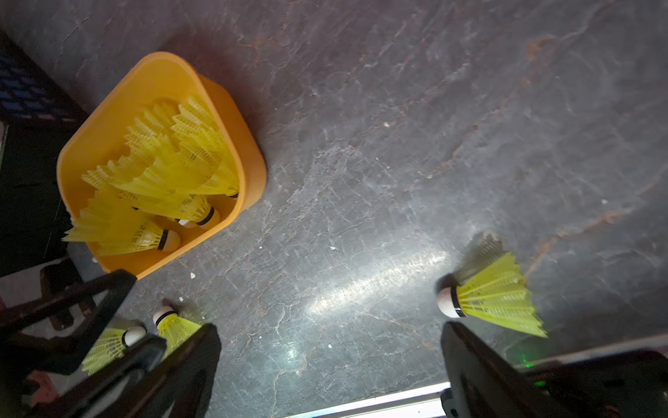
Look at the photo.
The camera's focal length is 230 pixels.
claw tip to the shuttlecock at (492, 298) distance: 0.175 m.
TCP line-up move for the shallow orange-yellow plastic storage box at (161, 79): 0.173 m left and 0.088 m up.
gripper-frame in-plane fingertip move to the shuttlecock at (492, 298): 0.138 m right and 0.068 m down.
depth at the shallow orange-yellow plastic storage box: 0.237 m.
